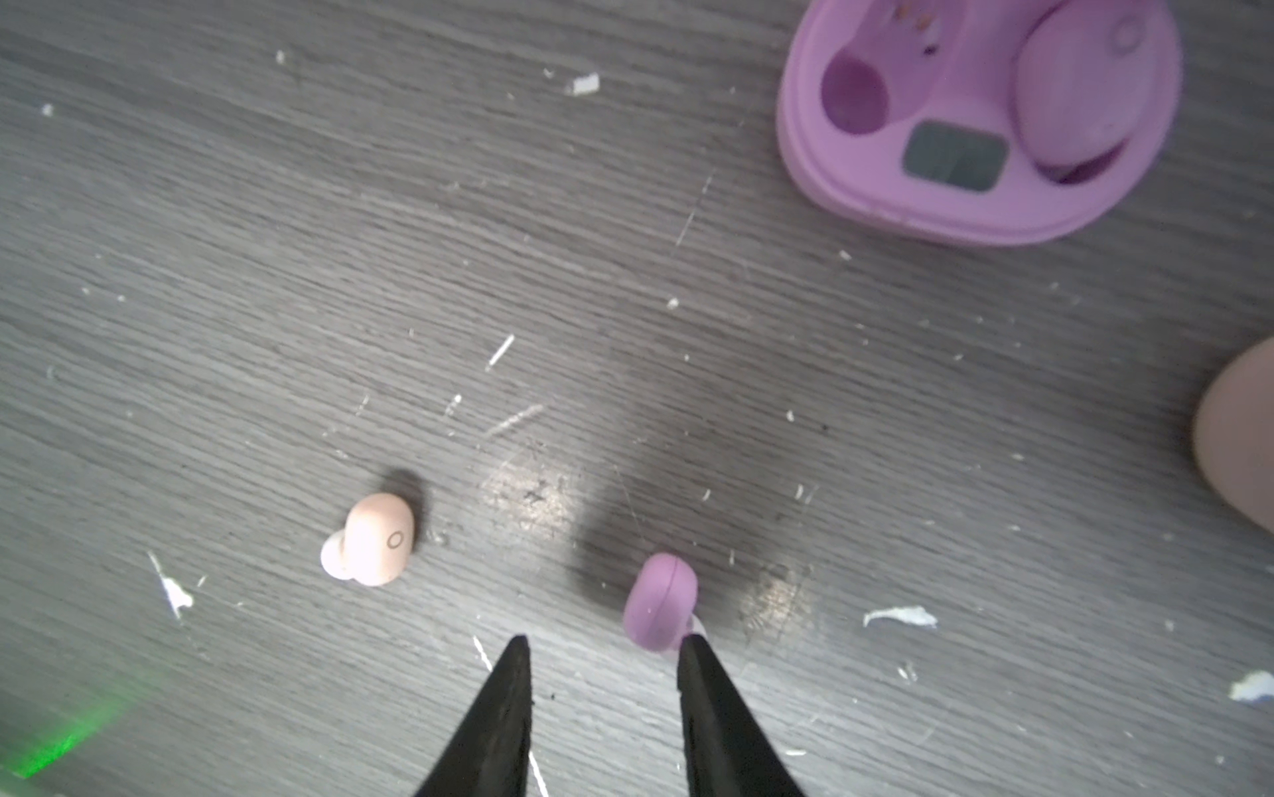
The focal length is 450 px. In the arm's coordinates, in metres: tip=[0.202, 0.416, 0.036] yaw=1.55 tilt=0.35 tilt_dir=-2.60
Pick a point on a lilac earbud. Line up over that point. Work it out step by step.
Lilac earbud: at (661, 599)
Spot straight below the gripper: (620, 595)
Gap right in the picture ≈ 0.011 m
Gap up in the picture ≈ 0.009 m
Picture right, in the arm's axes = (cos(yaw), sin(yaw)) = (cos(1.55), sin(1.55)) = (0.021, 1.000)
Picture up, in the arm's axes = (-sin(yaw), cos(yaw)) = (-1.000, 0.021)
Move = gap right × picture right + gap up × picture up = 0.011 × (0.021, 1.000) + 0.009 × (-1.000, 0.021) = (-0.009, 0.011) m
Goal = tip + move = (0.202, 0.416) + (-0.009, 0.011) = (0.193, 0.427) m
Length of the move = √((-0.009)² + 0.011²) = 0.014 m
Lined up before moving (within 0.02 m)? 0.014 < 0.02, so yes
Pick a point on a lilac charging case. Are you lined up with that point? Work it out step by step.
Lilac charging case: at (922, 114)
Spot straight below the gripper: (620, 595)
Gap right in the picture ≈ 0.052 m
Gap up in the picture ≈ 0.097 m
Picture right, in the arm's axes = (cos(yaw), sin(yaw)) = (cos(1.55), sin(1.55)) = (0.021, 1.000)
Picture up, in the arm's axes = (-sin(yaw), cos(yaw)) = (-1.000, 0.021)
Move = gap right × picture right + gap up × picture up = 0.052 × (0.021, 1.000) + 0.097 × (-1.000, 0.021) = (-0.096, 0.054) m
Goal = tip + move = (0.202, 0.416) + (-0.096, 0.054) = (0.106, 0.470) m
Length of the move = √((-0.096)² + 0.054²) = 0.110 m
Lined up (within 0.02 m)? 0.110 ≥ 0.02, so no
